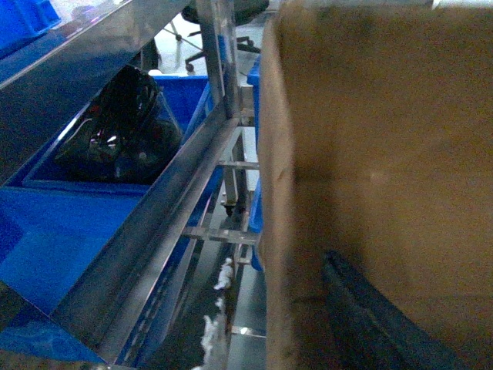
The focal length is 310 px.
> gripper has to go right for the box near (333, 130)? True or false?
true
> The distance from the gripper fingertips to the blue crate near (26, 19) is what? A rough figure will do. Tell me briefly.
Estimated at 16 inches.
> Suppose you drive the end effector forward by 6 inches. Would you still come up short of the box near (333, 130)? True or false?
true
